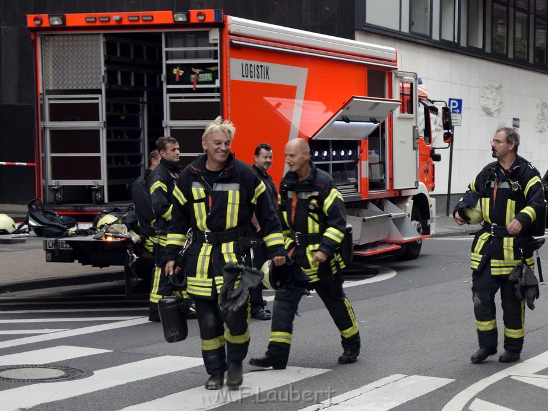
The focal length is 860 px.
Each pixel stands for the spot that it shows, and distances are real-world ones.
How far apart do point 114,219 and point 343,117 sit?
3.95 meters

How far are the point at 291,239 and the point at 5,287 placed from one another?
218 inches

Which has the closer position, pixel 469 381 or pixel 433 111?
pixel 469 381

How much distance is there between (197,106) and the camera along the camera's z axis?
10.5 meters

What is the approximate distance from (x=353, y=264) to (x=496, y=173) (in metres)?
7.36

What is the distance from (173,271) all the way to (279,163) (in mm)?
5513

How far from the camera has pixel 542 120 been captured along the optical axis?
3175 centimetres

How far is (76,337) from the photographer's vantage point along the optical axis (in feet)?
26.9

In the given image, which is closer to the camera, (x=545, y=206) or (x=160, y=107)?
(x=545, y=206)

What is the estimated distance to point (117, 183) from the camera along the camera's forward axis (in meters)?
11.8

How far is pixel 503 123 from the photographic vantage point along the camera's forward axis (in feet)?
93.9

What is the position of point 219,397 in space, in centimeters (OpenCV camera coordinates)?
(-38, 132, 591)

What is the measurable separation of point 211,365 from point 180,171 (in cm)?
355

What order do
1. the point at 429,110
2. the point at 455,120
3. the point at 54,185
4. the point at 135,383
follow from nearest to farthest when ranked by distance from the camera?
1. the point at 135,383
2. the point at 54,185
3. the point at 429,110
4. the point at 455,120

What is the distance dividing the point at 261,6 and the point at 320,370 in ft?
57.6

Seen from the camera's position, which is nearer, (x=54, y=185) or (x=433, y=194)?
(x=54, y=185)

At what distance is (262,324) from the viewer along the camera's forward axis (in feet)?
29.1

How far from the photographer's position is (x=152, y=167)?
387 inches

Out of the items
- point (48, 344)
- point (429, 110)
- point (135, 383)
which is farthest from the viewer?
point (429, 110)

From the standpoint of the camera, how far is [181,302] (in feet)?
20.4

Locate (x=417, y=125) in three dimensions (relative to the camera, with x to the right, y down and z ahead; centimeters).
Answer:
(245, -138, 1464)

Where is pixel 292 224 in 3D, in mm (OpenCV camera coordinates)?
(148, 155, 6871)

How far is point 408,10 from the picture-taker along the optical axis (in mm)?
24001
